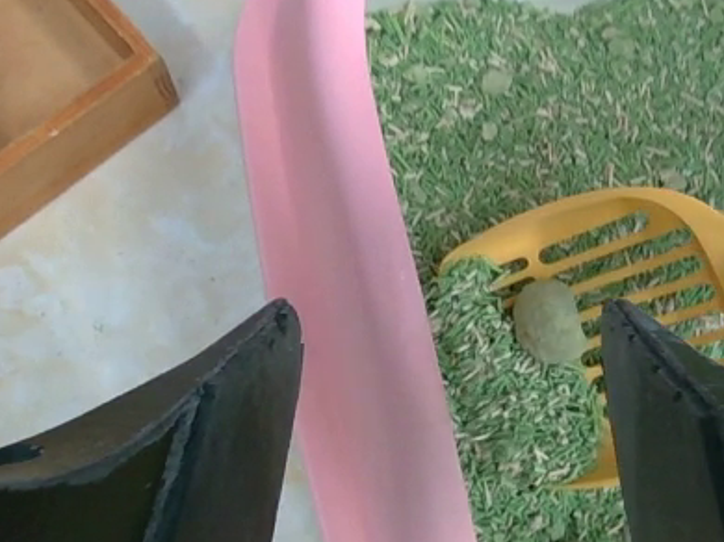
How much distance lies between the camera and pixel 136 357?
0.306 m

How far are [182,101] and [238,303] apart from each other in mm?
93

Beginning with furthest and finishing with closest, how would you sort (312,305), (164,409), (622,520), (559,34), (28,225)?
1. (559,34)
2. (28,225)
3. (622,520)
4. (312,305)
5. (164,409)

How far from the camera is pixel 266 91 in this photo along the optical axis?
0.244 meters

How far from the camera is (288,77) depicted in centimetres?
21.8

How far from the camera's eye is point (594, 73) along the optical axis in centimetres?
33.1

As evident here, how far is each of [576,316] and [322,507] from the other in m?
0.121

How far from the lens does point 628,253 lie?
258 millimetres

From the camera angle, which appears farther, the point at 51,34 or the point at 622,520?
the point at 51,34

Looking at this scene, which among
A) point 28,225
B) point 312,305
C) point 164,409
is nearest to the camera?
point 164,409

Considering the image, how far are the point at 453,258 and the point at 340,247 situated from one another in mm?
108

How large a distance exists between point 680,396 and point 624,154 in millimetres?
227

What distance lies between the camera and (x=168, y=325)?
309 mm

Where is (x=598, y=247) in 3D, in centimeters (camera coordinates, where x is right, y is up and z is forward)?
(8.7, 0.9, 26.0)

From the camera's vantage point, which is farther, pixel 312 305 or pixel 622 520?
pixel 622 520

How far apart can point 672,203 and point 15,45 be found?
0.901 feet

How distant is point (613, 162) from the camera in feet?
0.974

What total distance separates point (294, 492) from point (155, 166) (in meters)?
0.148

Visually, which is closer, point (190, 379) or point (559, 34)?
point (190, 379)

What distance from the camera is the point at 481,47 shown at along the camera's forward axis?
32.2 cm

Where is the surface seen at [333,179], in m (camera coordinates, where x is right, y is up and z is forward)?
(-0.007, 0.024, 0.186)

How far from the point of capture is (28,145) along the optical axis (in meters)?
0.268

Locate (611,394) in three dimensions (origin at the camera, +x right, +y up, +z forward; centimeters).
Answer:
(4.8, -2.4, 13.6)
